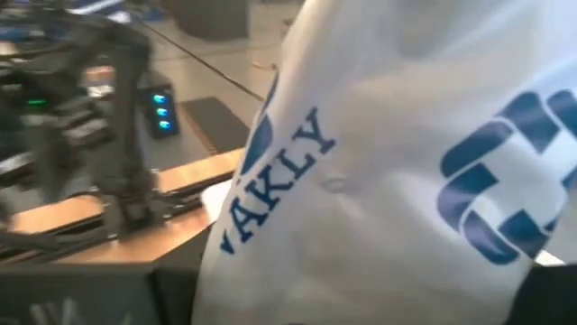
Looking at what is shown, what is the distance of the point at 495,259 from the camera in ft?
0.182

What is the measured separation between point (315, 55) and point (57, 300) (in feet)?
0.196

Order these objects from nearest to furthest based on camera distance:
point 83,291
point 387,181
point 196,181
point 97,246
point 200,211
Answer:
1. point 83,291
2. point 387,181
3. point 97,246
4. point 200,211
5. point 196,181

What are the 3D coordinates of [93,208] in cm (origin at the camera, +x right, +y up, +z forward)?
(-41.2, -9.7, 61.9)

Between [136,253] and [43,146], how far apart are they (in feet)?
1.105

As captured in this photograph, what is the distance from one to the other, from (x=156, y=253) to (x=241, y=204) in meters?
0.575

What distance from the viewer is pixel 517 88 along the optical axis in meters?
0.056

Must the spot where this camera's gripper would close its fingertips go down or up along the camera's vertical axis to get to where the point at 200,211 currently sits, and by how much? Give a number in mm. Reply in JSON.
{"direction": "down", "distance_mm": 92}

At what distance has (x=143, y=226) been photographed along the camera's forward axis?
2.019ft

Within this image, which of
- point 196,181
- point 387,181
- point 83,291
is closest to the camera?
point 83,291

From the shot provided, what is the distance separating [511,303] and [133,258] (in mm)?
618

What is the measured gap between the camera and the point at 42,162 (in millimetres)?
288

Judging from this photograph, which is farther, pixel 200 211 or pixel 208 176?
pixel 208 176

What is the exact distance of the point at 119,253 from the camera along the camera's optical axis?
0.557m

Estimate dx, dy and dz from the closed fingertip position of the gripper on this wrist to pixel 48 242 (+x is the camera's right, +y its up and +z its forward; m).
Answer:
(-0.442, -0.126, 0.416)

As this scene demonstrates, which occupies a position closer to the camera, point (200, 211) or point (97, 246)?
point (97, 246)

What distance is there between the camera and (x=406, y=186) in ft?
0.199

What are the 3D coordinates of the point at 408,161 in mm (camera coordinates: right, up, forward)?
(25, 0, 60)

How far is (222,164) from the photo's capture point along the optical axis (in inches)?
32.77

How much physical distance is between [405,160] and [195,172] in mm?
774

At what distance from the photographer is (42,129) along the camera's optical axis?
29.1 cm

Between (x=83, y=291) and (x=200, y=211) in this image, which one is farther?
(x=200, y=211)

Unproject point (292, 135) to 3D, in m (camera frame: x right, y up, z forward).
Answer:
(0.001, 0.006, 0.066)

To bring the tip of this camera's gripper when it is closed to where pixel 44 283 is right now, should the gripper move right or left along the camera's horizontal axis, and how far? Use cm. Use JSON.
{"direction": "left", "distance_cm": 3.8}

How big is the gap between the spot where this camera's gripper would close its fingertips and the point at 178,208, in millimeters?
595

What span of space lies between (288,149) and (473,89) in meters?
0.039

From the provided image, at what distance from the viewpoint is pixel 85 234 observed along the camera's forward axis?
564 mm
